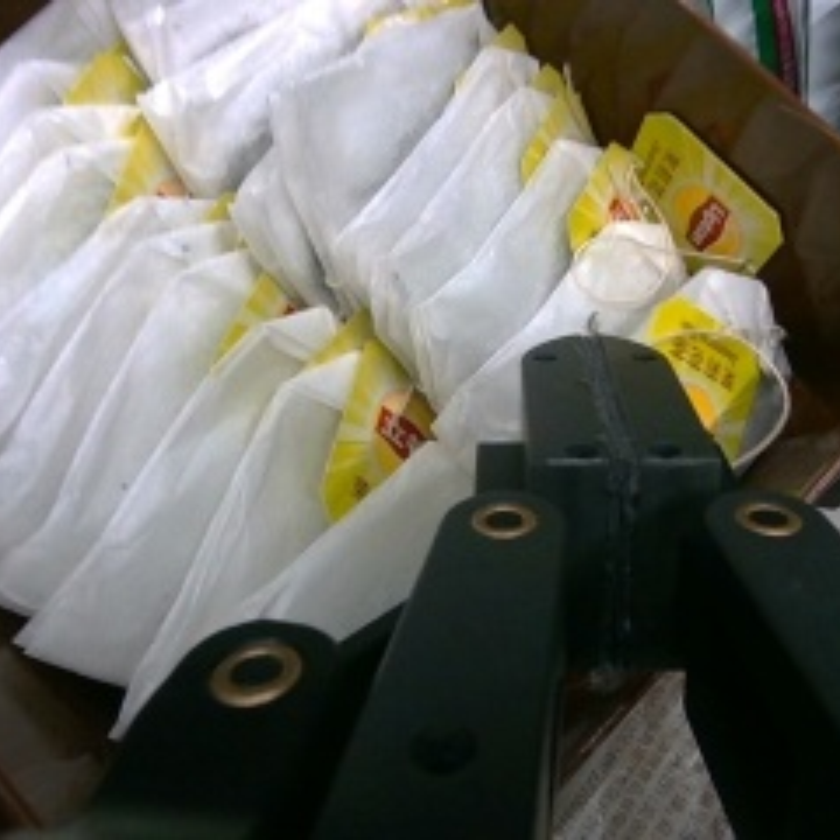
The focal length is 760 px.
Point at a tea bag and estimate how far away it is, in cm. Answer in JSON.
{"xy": [89, 635], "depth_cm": 8.9}
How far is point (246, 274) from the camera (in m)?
0.111
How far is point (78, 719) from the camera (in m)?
0.085
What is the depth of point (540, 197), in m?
0.121
